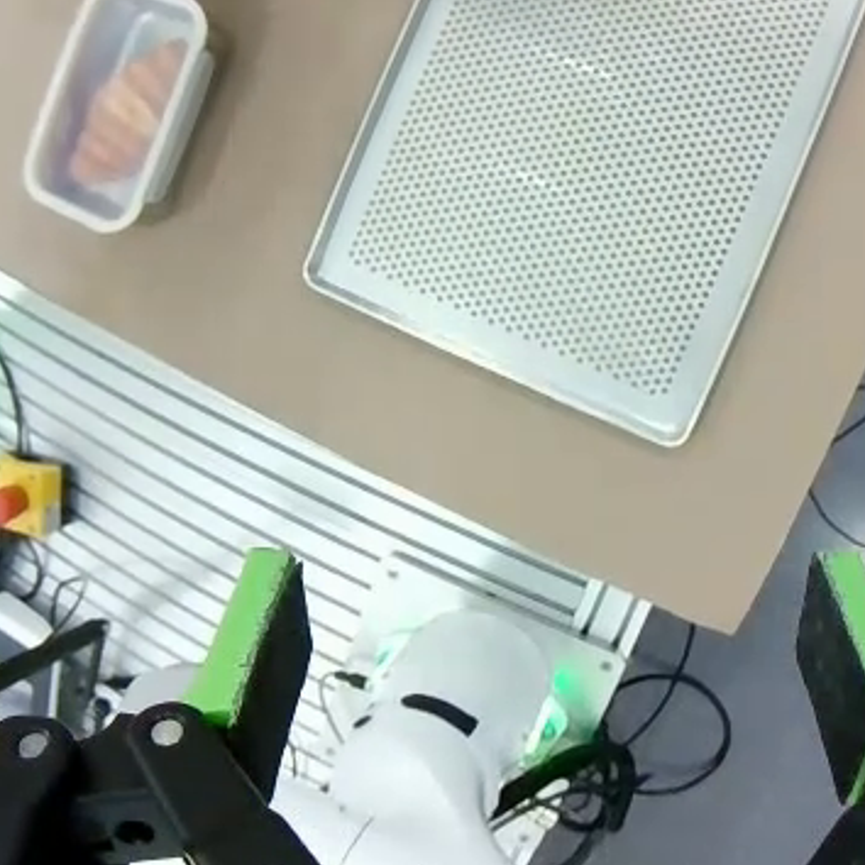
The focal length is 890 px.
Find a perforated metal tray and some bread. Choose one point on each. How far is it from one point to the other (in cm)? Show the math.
Perforated metal tray: pixel (558, 206), depth ≈ 62.4 cm
Bread: pixel (123, 116), depth ≈ 63.5 cm
Difference across the image ≈ 35.5 cm
Depth difference = 63.5 - 62.4 = 1.1 cm
Straight-line distance = √(difference across the image² + depth difference²) = √(35.5² + 1.1²) = 35.5 cm
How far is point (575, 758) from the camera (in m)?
0.698
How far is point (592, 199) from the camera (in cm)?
62.0
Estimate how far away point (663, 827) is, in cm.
151.6
